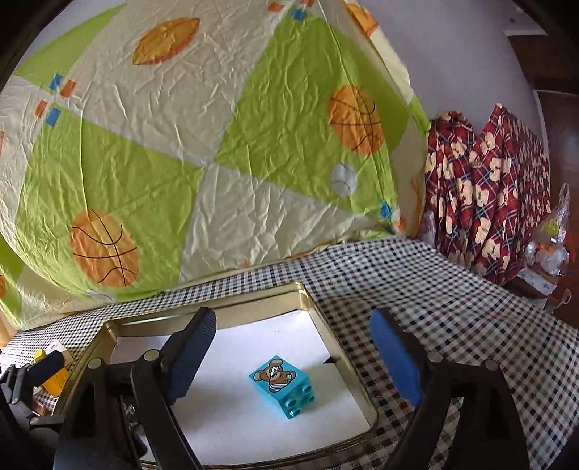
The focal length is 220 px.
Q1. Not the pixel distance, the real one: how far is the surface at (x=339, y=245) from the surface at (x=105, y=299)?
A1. Roughly 51.1 centimeters

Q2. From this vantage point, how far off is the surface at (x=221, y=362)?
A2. Roughly 20.8 centimeters

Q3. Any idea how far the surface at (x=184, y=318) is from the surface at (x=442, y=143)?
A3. Roughly 71.5 centimeters

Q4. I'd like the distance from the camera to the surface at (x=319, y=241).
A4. Roughly 43.6 centimeters

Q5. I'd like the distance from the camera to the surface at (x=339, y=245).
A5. Roughly 43.7 centimeters

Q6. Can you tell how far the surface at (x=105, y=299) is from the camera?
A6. Roughly 33.6 centimeters

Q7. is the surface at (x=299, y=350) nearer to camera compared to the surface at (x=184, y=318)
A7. Yes

